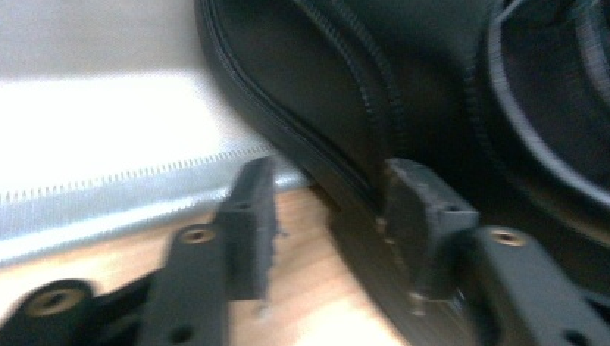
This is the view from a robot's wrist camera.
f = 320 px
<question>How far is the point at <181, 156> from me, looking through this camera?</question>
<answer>14.5 centimeters.</answer>
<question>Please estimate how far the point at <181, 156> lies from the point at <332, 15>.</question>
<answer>9.0 centimeters.</answer>
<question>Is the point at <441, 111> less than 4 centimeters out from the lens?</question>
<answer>No.</answer>
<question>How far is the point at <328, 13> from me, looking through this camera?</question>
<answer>9.9 centimeters.</answer>
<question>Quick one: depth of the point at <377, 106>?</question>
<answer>9.7 centimeters.</answer>
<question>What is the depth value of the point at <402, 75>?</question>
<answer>9.0 centimeters.</answer>
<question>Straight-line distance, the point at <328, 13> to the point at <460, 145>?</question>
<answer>5.6 centimeters.</answer>
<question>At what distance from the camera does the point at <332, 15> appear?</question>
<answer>9.8 centimeters.</answer>
